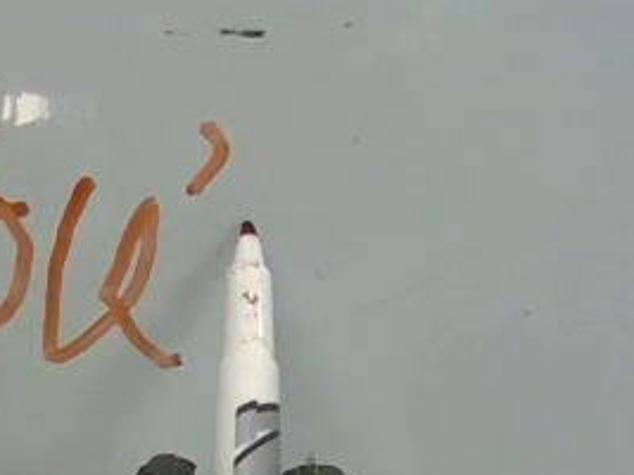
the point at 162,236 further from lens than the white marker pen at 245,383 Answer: Yes
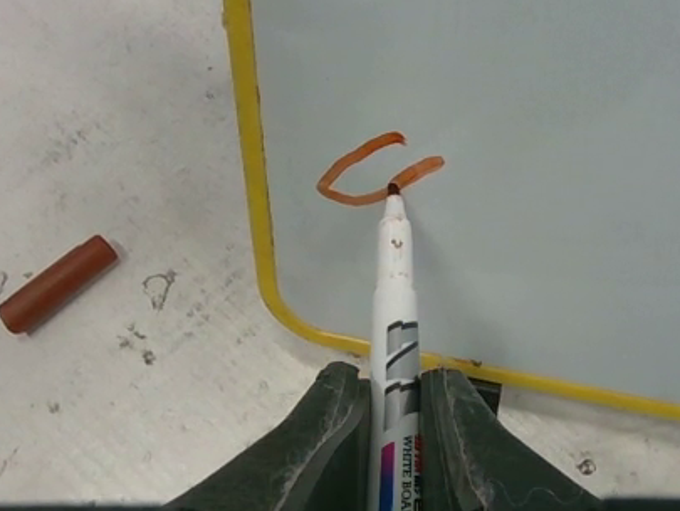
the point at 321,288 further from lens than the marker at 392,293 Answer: Yes
